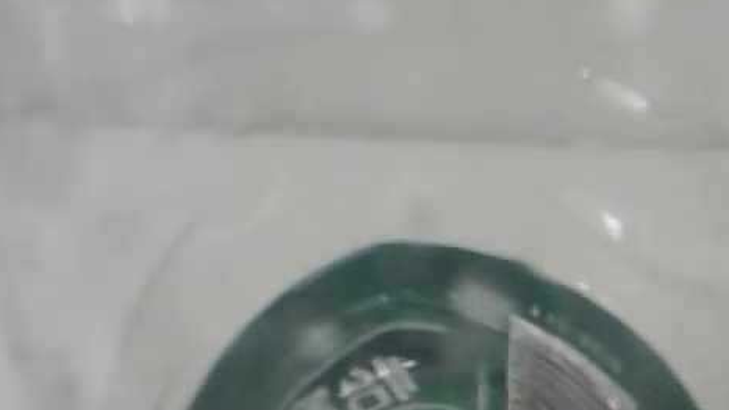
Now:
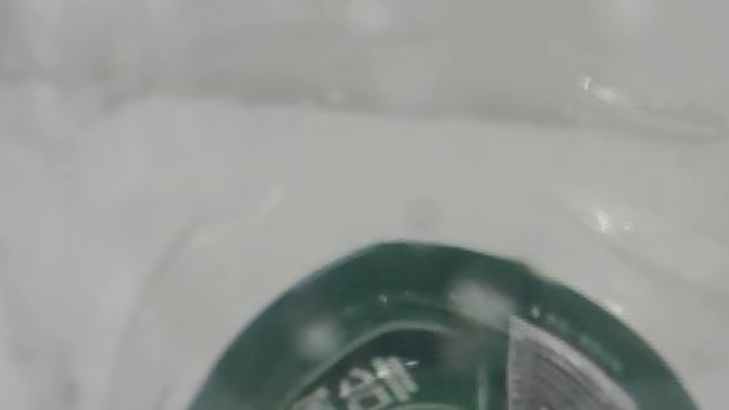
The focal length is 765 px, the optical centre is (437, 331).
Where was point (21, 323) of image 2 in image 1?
[138, 352]
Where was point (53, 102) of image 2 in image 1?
[112, 147]
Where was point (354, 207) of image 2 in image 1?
[374, 236]
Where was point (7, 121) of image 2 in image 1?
[78, 168]
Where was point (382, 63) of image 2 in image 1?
[385, 99]
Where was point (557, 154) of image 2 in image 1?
[534, 175]
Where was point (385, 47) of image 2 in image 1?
[387, 87]
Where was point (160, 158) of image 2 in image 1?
[212, 198]
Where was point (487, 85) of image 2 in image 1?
[474, 113]
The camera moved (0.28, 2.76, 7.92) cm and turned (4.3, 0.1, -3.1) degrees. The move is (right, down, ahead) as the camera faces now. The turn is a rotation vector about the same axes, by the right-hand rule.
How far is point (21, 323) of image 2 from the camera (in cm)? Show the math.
In image 1: (138, 352)
Lens distortion: small
Corrected for the turn = (138, 352) rotated by (-4.3, -0.1, 3.1) degrees = (133, 393)
Disparity in x = 133 − 21 = 112 px
Pixels from centre = 133 − 437 = -304 px
Depth = (focal length × move right − pixels from centre × move ahead) / disparity = (765 × 0.28 − (-304) × 7.92) / 112 = (214.2 − (-2407.68)) / 112 = 2621.88 / 112 = 23.4 cm
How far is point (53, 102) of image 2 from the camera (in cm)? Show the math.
In image 1: (112, 147)
Lens distortion: small
Corrected for the turn = (112, 147) rotated by (-4.3, -0.1, 3.1) degrees = (124, 190)
Disparity in y = 190 − 102 = 88 px
Pixels from centre = 190 − 331 = -141 px
Depth = (focal length × move down − pixels from centre × move ahead) / disparity = (765 × 2.76 − (-141) × 7.92) / 88 = (2111.4 − (-1116.72)) / 88 = 3228.12 / 88 = 36.7 cm
